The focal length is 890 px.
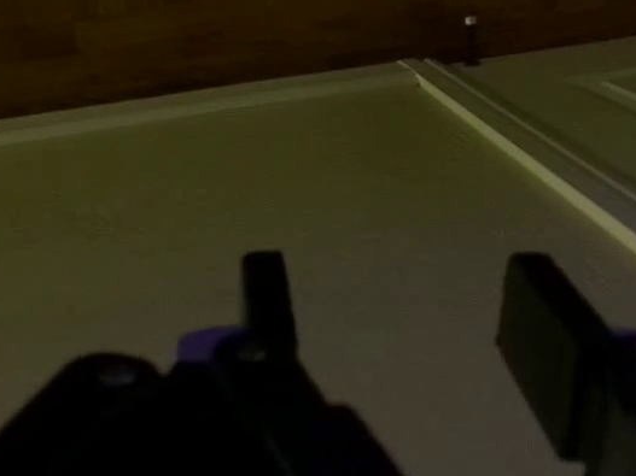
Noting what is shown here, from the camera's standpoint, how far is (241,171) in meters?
1.02

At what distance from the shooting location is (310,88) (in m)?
1.29

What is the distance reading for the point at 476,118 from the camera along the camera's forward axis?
1.06 meters

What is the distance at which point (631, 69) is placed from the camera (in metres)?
1.25

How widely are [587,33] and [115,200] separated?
32.34 inches

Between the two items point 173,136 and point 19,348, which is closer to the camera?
point 19,348

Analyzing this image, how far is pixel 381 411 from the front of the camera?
55.4 centimetres

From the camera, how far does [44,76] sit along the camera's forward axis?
1303mm

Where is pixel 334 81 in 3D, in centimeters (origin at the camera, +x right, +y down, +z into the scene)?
(2.2, -22.9, 129.9)

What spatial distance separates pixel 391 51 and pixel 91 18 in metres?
0.46

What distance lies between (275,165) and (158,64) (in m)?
0.40

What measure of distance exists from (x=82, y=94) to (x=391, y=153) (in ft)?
1.80

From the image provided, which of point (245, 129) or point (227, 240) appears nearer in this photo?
point (227, 240)

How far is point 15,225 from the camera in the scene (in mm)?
925

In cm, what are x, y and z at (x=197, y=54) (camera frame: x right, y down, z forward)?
(-18.4, -27.8, 132.9)

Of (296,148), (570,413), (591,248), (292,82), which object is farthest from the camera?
(292,82)

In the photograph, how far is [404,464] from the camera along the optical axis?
1.658ft
